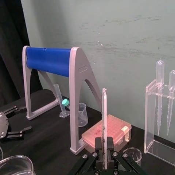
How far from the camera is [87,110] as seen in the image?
0.588 m

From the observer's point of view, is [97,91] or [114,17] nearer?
[97,91]

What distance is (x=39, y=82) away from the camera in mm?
1361

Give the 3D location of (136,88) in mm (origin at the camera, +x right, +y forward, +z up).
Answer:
(247, 715, -5)

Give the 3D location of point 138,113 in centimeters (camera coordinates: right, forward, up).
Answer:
(28.0, 77.2, -14.3)

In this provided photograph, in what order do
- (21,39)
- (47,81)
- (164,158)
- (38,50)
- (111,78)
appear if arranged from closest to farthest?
(164,158), (38,50), (47,81), (111,78), (21,39)

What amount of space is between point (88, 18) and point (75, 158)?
67.0 cm

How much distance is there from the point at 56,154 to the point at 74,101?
0.178 m

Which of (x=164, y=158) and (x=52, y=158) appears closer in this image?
(x=164, y=158)

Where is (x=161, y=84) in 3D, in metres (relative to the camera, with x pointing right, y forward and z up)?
(0.152, 0.285, 0.006)

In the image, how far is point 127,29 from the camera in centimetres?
62.3

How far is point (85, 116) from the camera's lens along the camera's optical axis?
50.1 centimetres

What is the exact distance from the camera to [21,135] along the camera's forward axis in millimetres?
368

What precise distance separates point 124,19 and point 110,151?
60.4 cm

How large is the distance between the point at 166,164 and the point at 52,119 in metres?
0.411

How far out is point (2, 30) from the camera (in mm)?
794

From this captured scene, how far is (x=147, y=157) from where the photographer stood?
347 mm

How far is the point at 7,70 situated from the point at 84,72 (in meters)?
0.779

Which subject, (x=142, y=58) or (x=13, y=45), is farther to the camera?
(x=13, y=45)

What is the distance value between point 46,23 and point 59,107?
726mm

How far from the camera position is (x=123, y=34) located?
2.123ft

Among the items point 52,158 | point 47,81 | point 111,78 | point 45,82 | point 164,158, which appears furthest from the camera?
point 45,82

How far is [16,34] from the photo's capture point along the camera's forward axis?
0.865 meters
